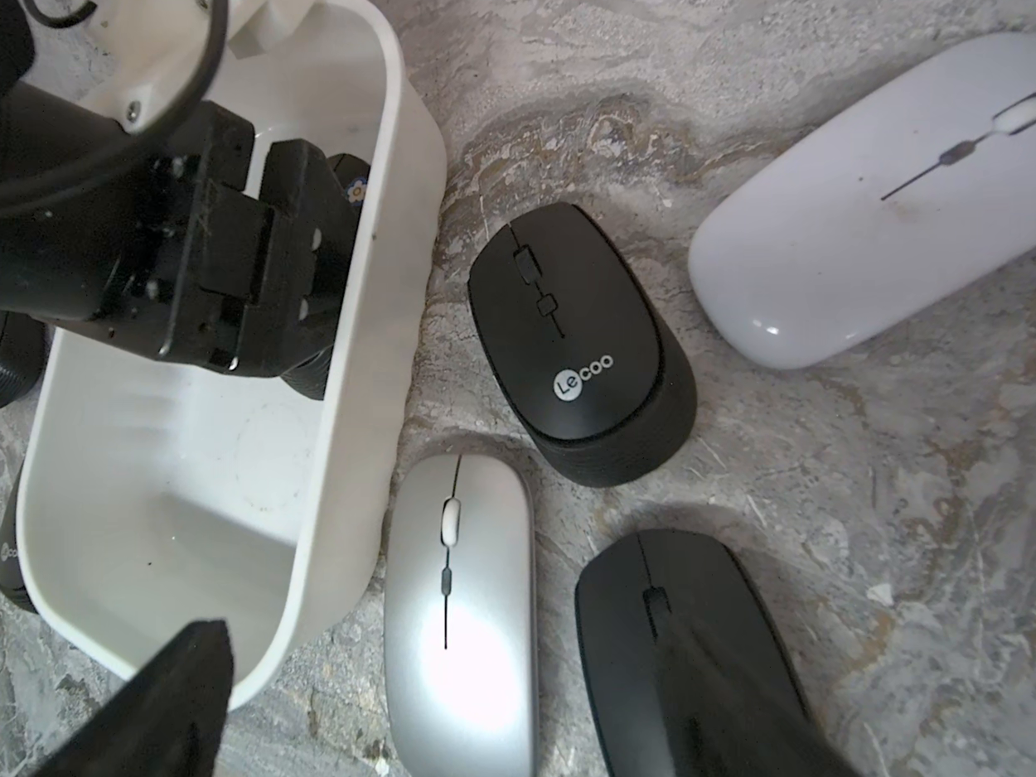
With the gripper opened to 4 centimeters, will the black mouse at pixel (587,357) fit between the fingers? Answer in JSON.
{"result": false}
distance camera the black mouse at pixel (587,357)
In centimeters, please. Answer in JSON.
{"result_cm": 18.0}
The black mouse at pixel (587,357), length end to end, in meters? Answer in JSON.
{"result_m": 0.098}
